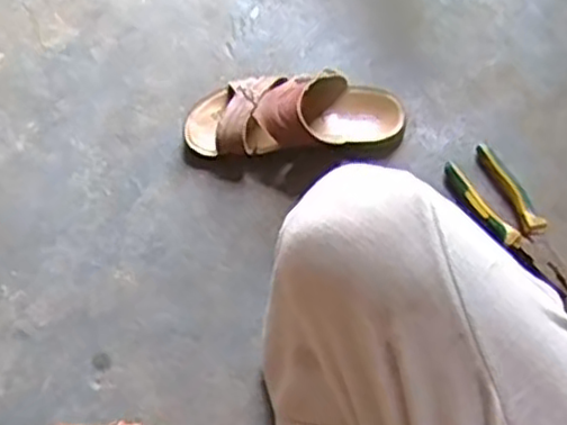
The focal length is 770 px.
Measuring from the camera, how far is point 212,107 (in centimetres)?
91.9

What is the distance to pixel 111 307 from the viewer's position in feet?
2.813

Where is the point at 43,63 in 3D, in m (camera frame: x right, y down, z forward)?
(-0.305, -0.189, 0.978)

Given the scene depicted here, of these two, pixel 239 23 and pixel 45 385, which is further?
pixel 239 23

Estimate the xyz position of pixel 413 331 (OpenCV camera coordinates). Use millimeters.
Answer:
(62, 56, 368)

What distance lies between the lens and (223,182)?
0.915 meters

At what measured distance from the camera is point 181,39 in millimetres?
979

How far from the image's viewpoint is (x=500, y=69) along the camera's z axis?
3.206 ft

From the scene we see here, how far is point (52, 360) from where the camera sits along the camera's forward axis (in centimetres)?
83.8

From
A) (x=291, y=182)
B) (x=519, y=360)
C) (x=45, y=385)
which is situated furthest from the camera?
(x=291, y=182)

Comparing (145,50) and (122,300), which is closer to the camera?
(122,300)

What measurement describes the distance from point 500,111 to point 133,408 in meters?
0.560

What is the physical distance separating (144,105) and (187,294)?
25.1 cm

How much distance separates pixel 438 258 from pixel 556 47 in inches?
27.51

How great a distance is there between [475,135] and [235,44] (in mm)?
320

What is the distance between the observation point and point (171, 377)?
0.831m

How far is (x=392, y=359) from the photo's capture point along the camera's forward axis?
371mm

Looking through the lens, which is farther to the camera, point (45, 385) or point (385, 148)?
point (385, 148)

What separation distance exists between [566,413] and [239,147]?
57.5cm

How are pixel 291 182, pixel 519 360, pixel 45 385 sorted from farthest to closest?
pixel 291 182 > pixel 45 385 > pixel 519 360

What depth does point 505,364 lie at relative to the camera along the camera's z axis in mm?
369

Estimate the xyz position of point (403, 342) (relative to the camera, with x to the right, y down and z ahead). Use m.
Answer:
(0.057, 0.062, 0.370)

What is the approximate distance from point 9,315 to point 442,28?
24.91 inches
